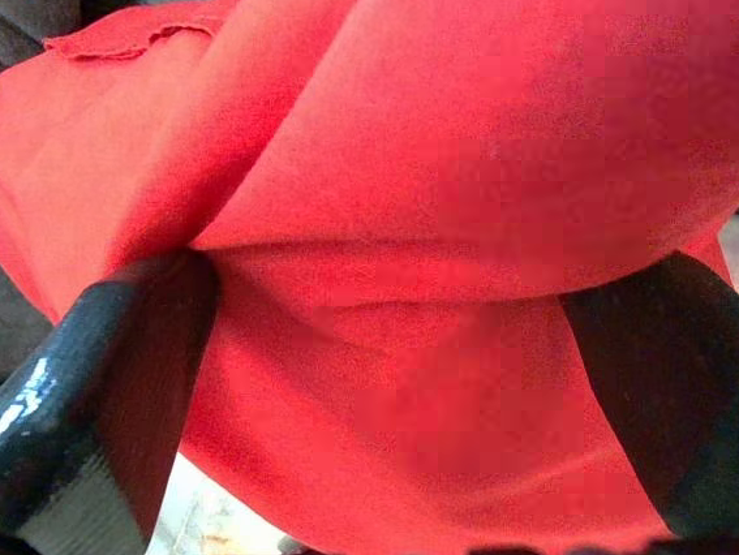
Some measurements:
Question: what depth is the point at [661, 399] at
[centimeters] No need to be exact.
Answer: Approximately 7 cm

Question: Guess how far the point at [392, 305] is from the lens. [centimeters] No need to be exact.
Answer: Approximately 9 cm

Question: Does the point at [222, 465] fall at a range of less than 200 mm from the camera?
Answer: Yes

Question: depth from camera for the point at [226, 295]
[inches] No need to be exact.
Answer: Approximately 4 in

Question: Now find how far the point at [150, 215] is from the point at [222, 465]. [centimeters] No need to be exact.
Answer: Approximately 7 cm

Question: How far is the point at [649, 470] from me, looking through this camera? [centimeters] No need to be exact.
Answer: Approximately 7 cm

